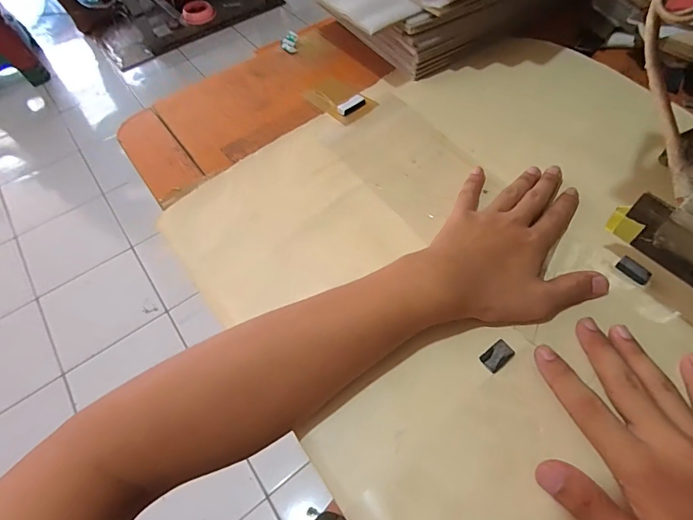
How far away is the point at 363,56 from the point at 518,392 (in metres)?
0.431

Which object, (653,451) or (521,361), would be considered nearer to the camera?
(653,451)

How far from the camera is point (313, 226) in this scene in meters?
0.363

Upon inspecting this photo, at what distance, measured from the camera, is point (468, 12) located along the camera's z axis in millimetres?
417

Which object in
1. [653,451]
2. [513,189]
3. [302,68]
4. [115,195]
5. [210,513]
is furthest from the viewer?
[115,195]

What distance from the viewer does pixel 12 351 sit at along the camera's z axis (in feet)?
4.740

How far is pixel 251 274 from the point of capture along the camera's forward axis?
348 millimetres

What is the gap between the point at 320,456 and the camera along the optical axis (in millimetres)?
274

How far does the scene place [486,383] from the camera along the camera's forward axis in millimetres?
274

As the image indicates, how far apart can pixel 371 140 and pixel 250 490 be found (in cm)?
97.5

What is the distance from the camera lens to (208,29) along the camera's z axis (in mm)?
2455

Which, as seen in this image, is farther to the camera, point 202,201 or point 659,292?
point 202,201

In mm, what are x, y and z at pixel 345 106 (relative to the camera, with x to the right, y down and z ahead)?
(-1, -169, 438)

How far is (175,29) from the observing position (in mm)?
2432

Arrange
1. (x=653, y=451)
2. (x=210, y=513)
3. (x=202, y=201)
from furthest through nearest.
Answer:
1. (x=210, y=513)
2. (x=202, y=201)
3. (x=653, y=451)

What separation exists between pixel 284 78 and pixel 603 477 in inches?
19.33

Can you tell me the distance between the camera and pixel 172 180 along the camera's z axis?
16.49 inches

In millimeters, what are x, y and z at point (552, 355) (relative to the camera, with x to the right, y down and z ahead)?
(136, 62, 262)

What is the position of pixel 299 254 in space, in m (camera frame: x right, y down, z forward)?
(-0.040, -0.005, 0.350)

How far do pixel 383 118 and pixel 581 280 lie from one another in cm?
25.6

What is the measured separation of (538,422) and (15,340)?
1.713 metres

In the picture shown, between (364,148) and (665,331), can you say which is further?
(364,148)

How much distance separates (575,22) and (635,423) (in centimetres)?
47.0
